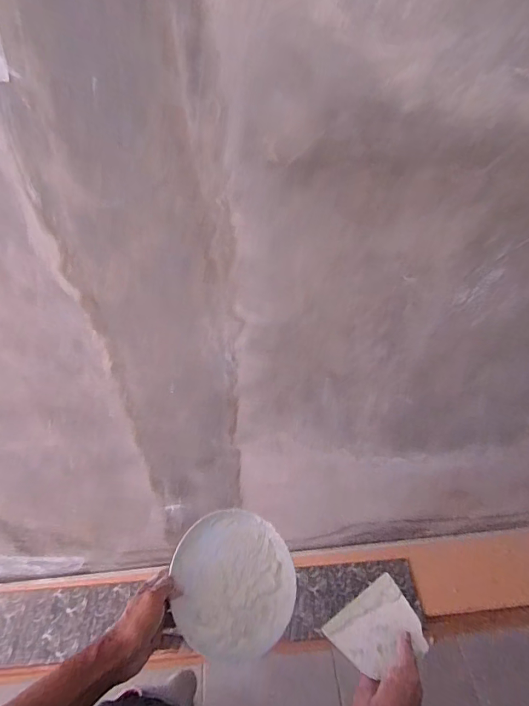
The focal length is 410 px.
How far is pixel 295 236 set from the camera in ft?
1.890

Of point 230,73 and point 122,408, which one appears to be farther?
point 122,408

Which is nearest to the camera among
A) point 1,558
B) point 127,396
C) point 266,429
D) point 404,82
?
point 404,82

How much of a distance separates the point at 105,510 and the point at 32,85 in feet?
3.340

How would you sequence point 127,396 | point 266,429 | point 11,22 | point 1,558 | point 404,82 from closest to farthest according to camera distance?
point 11,22 < point 404,82 < point 127,396 < point 266,429 < point 1,558

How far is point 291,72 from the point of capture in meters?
0.430

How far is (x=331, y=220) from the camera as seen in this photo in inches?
22.04

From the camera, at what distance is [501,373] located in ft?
2.730

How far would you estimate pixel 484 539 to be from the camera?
1381 mm

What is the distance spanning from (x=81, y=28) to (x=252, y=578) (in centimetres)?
67.4

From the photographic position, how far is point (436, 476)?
46.68 inches

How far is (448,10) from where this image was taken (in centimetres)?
39.9

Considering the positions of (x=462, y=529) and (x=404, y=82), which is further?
(x=462, y=529)

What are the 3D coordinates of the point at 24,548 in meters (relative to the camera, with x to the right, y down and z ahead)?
(-0.727, 0.591, 1.235)

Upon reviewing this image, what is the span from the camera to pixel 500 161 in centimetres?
51.7

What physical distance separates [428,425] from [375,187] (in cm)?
63.6

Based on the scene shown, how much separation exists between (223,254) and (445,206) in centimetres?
31.0

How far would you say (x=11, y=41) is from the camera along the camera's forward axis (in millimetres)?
390

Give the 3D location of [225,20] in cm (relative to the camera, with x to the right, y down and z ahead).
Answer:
(-3.7, -32.1, 39.4)

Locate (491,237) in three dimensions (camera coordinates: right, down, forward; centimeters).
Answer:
(33.3, -16.9, 59.8)

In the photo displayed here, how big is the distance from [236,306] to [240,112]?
279 millimetres

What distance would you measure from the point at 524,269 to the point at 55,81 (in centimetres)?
67.7

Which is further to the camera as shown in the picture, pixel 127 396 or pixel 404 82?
pixel 127 396
